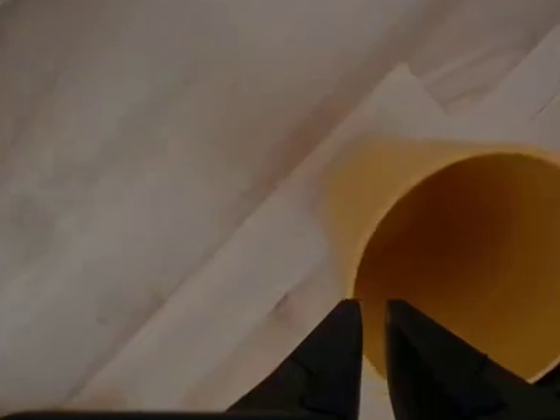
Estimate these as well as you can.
> sideways offset the yellow-orange cup at pixel (465, 225) vs gripper
Tell me briefly.
4.8 cm to the right, roughly.
> I want to know how far the yellow-orange cup at pixel (465, 225) is from the camera. Answer in a sentence.
The camera is 20.5 cm from the yellow-orange cup at pixel (465, 225).
